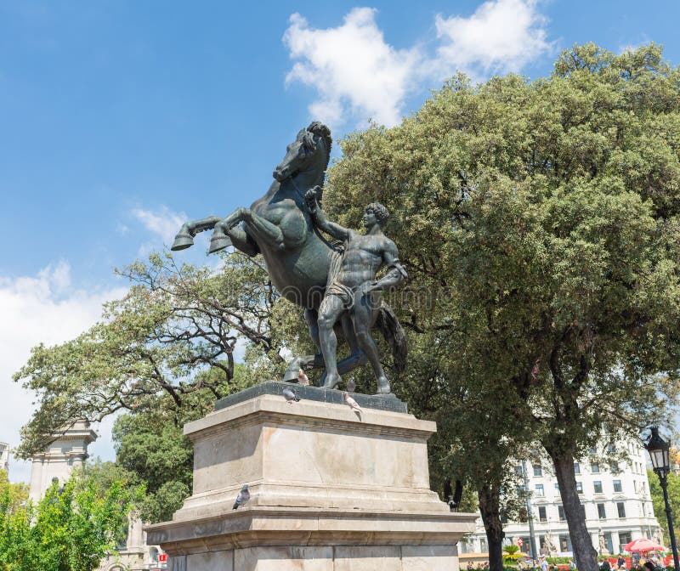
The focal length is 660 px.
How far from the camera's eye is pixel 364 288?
8664 millimetres

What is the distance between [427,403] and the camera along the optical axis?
24.5 meters

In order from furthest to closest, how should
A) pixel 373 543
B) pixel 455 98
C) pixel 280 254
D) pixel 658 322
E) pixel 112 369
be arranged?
pixel 112 369
pixel 455 98
pixel 658 322
pixel 280 254
pixel 373 543

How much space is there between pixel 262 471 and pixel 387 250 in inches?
139

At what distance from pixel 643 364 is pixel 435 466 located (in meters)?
7.68

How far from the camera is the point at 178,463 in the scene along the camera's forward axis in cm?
3272

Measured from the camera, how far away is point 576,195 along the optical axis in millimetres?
15609

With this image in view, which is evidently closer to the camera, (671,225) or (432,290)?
(671,225)

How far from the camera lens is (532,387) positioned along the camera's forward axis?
21344 millimetres

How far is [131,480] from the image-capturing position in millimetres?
32500

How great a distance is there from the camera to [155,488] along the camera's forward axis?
35.4 meters

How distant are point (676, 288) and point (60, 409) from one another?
20.2 metres

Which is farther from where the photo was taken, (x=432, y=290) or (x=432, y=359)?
(x=432, y=359)

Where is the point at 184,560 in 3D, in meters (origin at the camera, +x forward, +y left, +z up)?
(7.19, 1.69, -3.00)

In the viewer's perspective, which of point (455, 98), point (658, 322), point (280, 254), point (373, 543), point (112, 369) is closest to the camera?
point (373, 543)

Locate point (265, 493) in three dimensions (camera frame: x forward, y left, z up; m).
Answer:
(6.60, 0.74, -2.08)

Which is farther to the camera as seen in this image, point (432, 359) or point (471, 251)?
point (432, 359)

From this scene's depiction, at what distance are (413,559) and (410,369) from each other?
16.7 m

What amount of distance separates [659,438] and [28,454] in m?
21.8

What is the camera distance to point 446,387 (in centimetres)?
2464

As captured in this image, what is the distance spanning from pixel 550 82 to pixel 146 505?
936 inches

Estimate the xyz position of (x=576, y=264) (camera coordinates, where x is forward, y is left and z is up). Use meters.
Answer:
(14.82, -5.32, 0.47)

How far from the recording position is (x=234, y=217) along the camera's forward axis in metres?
8.39
